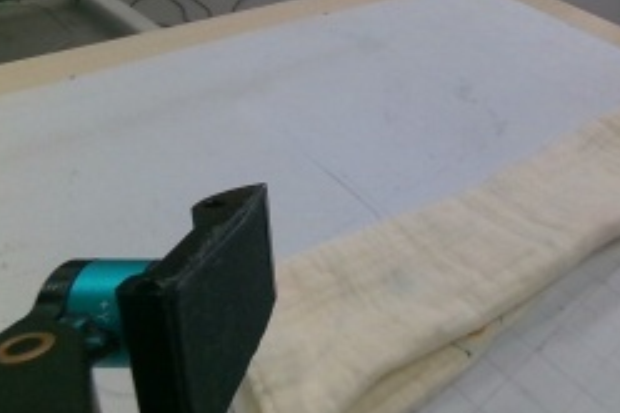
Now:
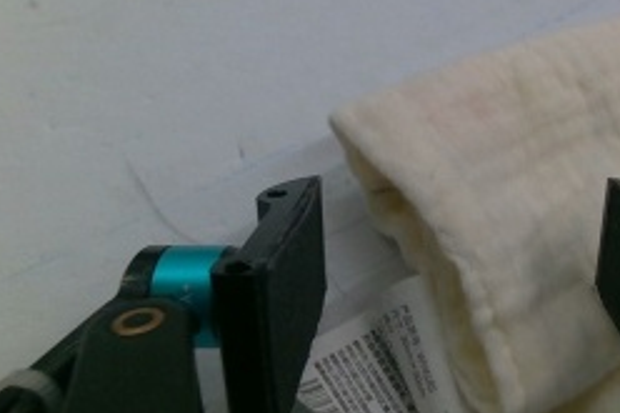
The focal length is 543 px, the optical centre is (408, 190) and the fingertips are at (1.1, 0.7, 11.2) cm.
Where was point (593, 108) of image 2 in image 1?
[339, 282]
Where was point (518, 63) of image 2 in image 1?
[294, 264]
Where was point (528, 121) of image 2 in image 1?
[300, 293]
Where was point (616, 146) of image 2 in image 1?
[353, 300]
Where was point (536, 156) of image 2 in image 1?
[305, 311]
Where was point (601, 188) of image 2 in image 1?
[343, 323]
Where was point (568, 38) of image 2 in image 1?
[325, 247]
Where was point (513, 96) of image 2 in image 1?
[291, 282]
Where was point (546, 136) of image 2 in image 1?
[310, 300]
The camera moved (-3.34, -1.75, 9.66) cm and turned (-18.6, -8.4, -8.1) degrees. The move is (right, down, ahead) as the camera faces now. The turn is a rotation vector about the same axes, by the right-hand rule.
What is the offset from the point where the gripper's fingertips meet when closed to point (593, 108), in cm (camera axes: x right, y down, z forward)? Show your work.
In image 1: (339, 282)
Lens distortion: small
Without the rotation = (339, 282) rotated by (18.6, 8.4, 8.1) degrees = (420, 99)
Parallax in x = 420 - 593 = -173 px
Pixels from centre = 420 - 408 = 12 px
Depth = (focal length · move right - pixels from centre · move ahead) / parallax = (543 · (-3.34) - 12 · 9.66) / (-173) = (-1813.62 - 115.92) / (-173) = -1929.54 / (-173) = 11.2 cm
Right of the camera = (x - centre x) · depth / focal length = (593 - 408) · 11.2 / 543 = 3.8 cm
Down from the camera = (y - centre y) · depth / focal length = (108 - 190) · 11.2 / 543 = -1.7 cm
Offset = (right, down, depth) - fingertips = (3.8, -1.7, 11.2) - (1.1, 0.7, 11.2) = (2.7, -2.4, 0.0) cm
Between the fingers? no
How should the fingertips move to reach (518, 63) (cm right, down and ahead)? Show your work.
In image 1: (294, 264)
Lens distortion: small
Without the rotation = (294, 264) rotated by (18.6, 8.4, 8.1) degrees = (378, 75)
Parallax in x = 378 - 518 = -140 px
Pixels from centre = 378 - 408 = -30 px
Depth = (focal length · move right - pixels from centre · move ahead) / parallax = (543 · (-3.34) - (-30) · 9.66) / (-140) = (-1813.62 - (-289.8)) / (-140) = -1523.82 / (-140) = 10.9 cm
Right of the camera = (x - centre x) · depth / focal length = (518 - 408) · 10.9 / 543 = 2.2 cm
Down from the camera = (y - centre y) · depth / focal length = (63 - 190) · 10.9 / 543 = -2.5 cm
Offset = (right, down, depth) - fingertips = (2.2, -2.5, 10.9) - (1.1, 0.7, 11.2) = (1.1, -3.2, -0.3) cm
Between the fingers? no
